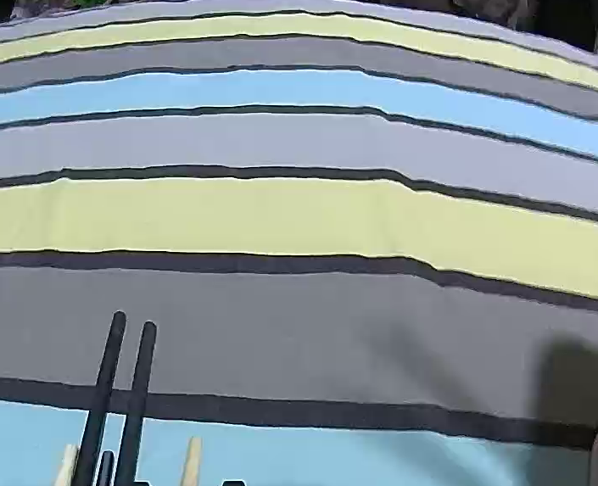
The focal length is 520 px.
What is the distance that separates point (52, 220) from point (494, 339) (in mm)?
163

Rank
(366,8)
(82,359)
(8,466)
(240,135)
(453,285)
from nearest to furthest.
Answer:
(8,466) → (82,359) → (453,285) → (240,135) → (366,8)

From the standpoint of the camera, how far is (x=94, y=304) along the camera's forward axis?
15.6 cm

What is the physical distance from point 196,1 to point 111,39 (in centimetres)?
9.3

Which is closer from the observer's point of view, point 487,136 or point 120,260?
point 120,260

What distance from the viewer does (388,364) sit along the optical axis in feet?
0.475

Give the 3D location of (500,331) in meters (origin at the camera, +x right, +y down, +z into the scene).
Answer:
(0.065, 0.024, 0.157)

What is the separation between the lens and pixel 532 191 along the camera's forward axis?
0.701 feet

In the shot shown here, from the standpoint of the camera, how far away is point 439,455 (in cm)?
12.5

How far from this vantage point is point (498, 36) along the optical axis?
0.367 meters

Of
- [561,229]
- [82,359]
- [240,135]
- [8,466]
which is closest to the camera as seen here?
[8,466]

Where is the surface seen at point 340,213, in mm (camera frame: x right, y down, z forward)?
(15, -11, 190)

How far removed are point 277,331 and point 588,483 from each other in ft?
0.341

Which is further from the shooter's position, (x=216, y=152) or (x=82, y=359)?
(x=216, y=152)

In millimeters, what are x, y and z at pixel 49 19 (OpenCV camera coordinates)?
(-198, -207, 390)

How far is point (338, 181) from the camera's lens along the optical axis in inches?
8.02

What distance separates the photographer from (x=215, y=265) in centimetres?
16.9

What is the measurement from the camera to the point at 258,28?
0.332m

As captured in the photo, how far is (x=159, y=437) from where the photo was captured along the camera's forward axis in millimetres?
125

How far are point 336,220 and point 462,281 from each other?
49mm

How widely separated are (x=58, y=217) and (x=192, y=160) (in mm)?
59

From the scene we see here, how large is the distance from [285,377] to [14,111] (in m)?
0.221

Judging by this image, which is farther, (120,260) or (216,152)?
(216,152)
